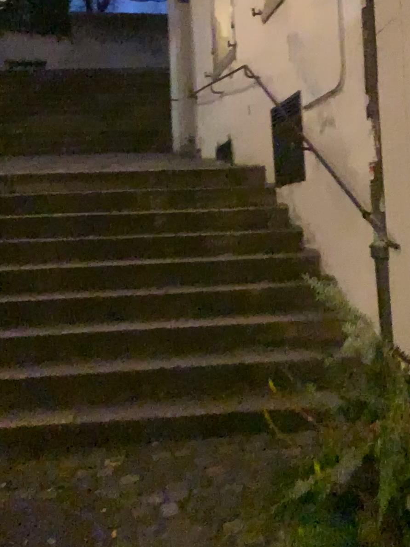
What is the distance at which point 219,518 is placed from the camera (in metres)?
2.68

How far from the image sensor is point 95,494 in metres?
2.99

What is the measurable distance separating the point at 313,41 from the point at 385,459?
12.2ft

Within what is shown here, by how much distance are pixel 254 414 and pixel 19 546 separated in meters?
1.33

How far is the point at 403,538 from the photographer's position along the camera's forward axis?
4.03ft

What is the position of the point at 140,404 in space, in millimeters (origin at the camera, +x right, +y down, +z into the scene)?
(-317, 640, 3708)

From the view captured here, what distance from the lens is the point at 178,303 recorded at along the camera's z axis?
4.47 metres

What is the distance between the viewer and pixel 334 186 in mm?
4221

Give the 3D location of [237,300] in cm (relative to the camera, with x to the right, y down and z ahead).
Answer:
(19, 16, 446)

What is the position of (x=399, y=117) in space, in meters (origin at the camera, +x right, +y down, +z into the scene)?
(0.82, -0.66, 3.05)

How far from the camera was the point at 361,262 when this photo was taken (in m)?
3.87

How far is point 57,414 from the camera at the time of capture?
3629mm

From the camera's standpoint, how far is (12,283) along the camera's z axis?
4.68 m

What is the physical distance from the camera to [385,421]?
1255mm
